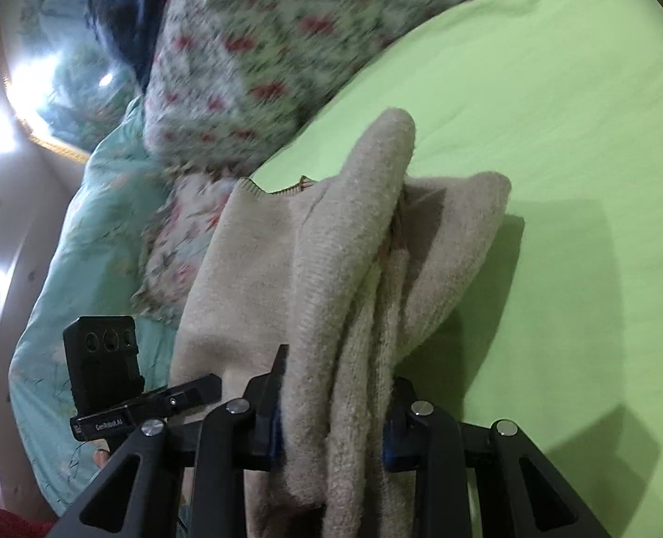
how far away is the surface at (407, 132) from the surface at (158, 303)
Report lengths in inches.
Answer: About 29.0 inches
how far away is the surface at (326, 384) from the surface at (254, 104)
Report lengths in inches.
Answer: About 18.2 inches
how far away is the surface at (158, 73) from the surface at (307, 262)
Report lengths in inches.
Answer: About 22.2 inches
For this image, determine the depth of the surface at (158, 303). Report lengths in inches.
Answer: About 25.4 inches
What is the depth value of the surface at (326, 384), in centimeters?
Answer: About 7.8 centimeters
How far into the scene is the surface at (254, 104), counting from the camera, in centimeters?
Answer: About 40.5 centimeters
